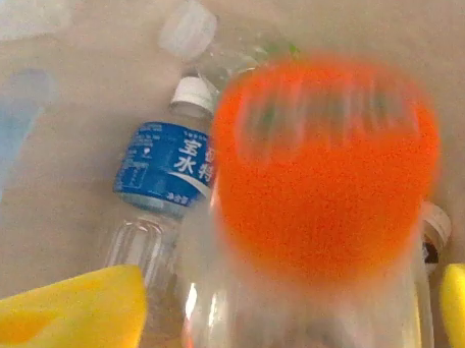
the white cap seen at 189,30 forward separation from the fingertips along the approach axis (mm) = 171
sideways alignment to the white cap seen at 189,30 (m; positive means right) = -0.06
